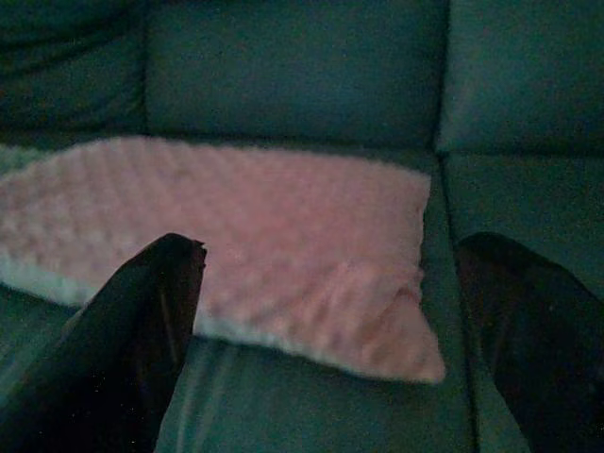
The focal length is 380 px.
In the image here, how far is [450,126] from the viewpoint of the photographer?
0.565 metres

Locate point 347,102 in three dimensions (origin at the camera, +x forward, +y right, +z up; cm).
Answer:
(58.6, 7.2, 18.3)

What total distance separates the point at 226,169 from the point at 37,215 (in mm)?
164

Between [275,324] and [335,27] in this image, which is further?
[335,27]

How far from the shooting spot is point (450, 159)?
1.753 ft

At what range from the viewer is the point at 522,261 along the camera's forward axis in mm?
79

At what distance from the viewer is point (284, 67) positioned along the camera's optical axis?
594 mm

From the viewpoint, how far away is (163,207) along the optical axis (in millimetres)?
319

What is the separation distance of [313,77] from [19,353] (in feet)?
1.628

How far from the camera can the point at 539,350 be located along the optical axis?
0.069 m

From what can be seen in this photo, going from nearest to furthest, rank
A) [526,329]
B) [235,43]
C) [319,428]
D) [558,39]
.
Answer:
1. [526,329]
2. [319,428]
3. [558,39]
4. [235,43]

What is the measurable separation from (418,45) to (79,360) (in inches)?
24.14

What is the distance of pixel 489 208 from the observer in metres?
0.424

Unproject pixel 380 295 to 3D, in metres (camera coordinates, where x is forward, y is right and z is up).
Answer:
(0.246, 0.051, -0.048)

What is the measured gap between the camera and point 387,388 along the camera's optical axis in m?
0.257

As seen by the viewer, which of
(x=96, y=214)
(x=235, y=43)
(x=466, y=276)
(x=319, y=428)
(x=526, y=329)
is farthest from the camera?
(x=235, y=43)

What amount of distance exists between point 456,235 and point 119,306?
0.378m

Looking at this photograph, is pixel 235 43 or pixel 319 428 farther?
pixel 235 43

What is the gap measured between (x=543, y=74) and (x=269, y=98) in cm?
38.7

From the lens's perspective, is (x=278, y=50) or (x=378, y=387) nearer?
(x=378, y=387)

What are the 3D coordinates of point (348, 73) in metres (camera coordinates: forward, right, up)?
(0.578, 0.073, 0.225)

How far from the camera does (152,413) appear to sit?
0.069 meters

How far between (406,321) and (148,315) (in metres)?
0.205
